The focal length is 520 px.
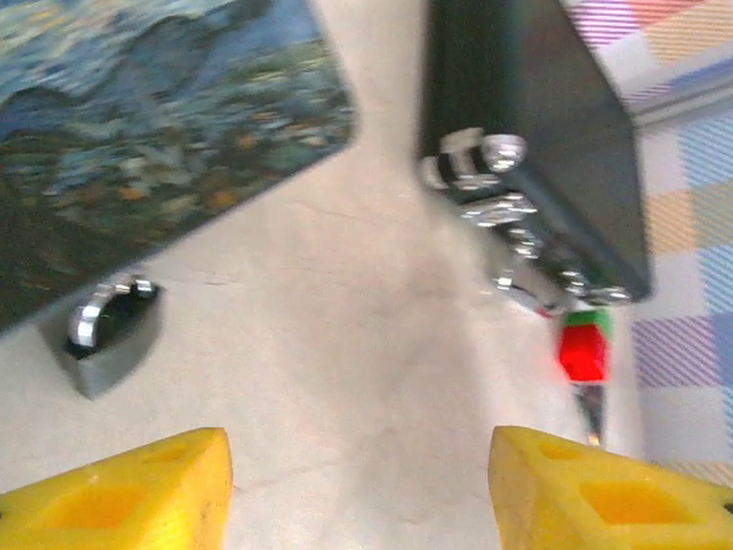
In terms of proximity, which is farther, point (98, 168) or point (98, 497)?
point (98, 168)

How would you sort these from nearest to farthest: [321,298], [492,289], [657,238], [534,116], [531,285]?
[321,298]
[534,116]
[492,289]
[531,285]
[657,238]

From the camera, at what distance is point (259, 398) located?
21.3cm

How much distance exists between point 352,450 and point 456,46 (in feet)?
0.836

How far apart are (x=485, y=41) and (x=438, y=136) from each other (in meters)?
0.066

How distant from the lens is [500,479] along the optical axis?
3.53 inches

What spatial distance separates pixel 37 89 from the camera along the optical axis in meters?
0.094

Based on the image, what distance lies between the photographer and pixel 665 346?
0.684 m

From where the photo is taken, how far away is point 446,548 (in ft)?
0.961

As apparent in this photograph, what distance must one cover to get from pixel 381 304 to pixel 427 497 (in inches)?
4.32

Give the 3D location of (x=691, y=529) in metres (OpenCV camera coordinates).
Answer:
(0.037, 0.029, 0.061)

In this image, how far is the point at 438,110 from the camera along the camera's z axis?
0.326 metres

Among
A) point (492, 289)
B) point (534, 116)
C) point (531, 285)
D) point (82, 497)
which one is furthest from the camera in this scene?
point (531, 285)

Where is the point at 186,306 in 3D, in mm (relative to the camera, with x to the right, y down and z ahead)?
(-68, 12, 194)

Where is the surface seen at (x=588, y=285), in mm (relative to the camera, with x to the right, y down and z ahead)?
(193, 9, 453)

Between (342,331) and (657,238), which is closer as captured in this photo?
(342,331)

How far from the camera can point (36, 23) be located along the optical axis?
0.312 feet

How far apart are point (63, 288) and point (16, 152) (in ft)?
0.084

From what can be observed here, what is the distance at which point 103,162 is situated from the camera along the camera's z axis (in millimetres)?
102

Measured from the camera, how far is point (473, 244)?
0.372 meters

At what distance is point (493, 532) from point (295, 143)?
294mm

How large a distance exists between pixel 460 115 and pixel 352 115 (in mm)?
163

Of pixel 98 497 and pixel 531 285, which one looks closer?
pixel 98 497
